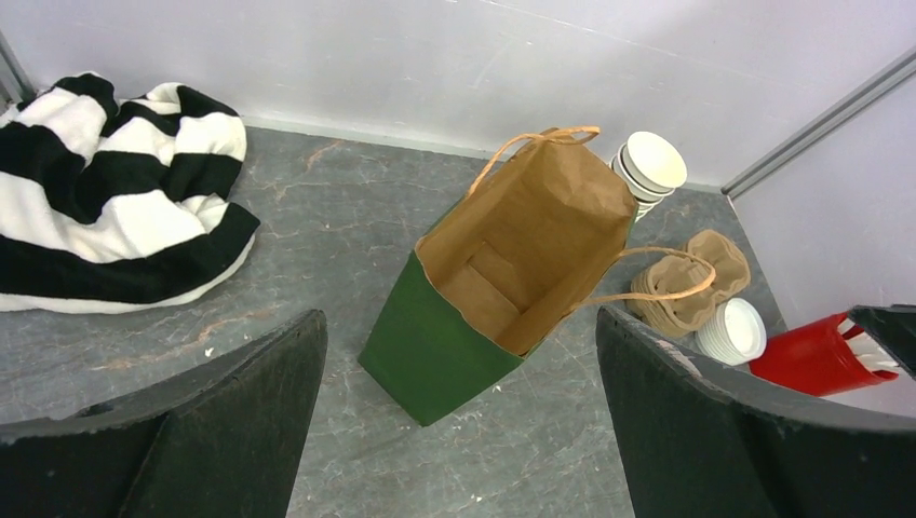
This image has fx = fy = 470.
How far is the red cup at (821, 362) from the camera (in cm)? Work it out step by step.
Physical size ≈ 10.0 cm
Opposite edges: (810, 324), (830, 393)
Size in the image = √((830 − 810)² + (393 − 324)²) = 72 px
Depth = focal length × physical size ÷ size in the image = 470 × 10.0 ÷ 72 = 65.3 cm
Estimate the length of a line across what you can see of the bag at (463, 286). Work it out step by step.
Physical size ≈ 31.9 cm
Opposite edges: (361, 354), (623, 183)
Size in the image = √((623 − 361)² + (354 − 183)²) = 313 px
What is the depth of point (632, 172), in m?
0.575
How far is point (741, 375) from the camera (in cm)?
9.1
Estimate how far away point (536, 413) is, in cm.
58.8
